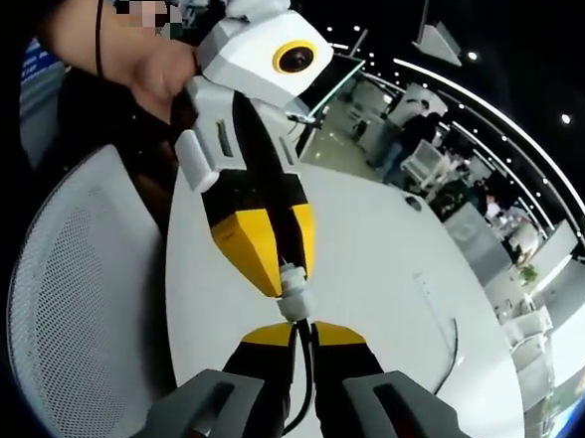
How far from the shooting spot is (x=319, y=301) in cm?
33.8

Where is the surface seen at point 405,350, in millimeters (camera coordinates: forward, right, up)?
(319, 226, -265)

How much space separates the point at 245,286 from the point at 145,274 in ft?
0.51

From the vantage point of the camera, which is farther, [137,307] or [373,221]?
[373,221]

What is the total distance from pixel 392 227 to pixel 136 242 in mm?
676

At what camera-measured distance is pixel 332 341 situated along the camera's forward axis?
8.0cm

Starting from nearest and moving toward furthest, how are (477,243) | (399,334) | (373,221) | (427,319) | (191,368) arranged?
(191,368) → (399,334) → (427,319) → (373,221) → (477,243)

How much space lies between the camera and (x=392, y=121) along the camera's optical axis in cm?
284.9

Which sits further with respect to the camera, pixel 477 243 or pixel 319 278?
pixel 477 243

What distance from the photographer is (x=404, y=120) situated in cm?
266.0

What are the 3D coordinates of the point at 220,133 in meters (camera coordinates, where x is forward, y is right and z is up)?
(0.101, -0.038, 0.045)

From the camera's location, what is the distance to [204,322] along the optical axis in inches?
9.40

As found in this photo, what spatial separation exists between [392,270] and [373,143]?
352.7 cm

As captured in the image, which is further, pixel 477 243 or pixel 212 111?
pixel 477 243

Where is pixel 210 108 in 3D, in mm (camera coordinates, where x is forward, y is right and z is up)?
(98, -45, 61)

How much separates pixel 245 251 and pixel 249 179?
3.6 centimetres

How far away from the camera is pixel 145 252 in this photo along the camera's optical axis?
26.6 centimetres

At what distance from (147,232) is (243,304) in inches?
7.52

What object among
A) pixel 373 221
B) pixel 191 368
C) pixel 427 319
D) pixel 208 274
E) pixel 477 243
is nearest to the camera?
pixel 191 368

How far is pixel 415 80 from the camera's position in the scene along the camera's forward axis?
3.74 m

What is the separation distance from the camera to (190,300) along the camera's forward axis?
25.1cm

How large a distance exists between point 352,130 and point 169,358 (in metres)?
4.68

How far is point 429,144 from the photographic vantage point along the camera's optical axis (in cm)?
232.0
